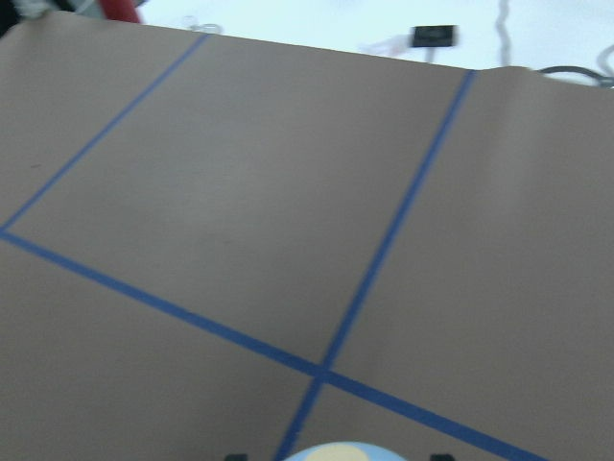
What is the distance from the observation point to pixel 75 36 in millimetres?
751

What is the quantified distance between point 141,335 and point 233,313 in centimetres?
8.3

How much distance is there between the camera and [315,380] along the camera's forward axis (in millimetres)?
344

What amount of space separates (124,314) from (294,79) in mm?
358

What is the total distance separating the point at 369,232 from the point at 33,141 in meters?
0.47

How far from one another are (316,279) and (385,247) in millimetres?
70

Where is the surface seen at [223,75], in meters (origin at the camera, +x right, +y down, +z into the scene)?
(-0.115, -0.215, 0.611)

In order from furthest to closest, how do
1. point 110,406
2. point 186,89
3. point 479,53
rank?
point 479,53, point 186,89, point 110,406

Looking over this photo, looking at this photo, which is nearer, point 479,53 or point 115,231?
point 115,231

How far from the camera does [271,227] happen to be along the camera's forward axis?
43.8 cm

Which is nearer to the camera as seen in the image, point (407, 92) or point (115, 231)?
point (115, 231)

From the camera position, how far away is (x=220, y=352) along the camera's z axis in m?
0.37

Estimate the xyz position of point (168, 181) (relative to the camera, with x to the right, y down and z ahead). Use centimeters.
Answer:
(-15.5, -5.6, 50.0)

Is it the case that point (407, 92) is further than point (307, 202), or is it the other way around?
point (407, 92)

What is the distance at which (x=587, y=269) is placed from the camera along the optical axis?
36.6 centimetres

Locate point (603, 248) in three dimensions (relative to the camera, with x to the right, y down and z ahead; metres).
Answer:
(0.250, 0.013, 0.374)

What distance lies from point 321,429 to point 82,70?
63.7 cm

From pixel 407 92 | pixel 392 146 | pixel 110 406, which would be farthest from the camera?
pixel 407 92

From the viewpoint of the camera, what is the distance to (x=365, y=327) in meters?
0.36

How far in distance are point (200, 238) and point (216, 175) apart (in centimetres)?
8.6

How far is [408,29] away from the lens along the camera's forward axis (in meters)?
0.81

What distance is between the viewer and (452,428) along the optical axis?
12.15 inches

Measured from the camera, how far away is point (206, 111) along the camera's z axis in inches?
22.32
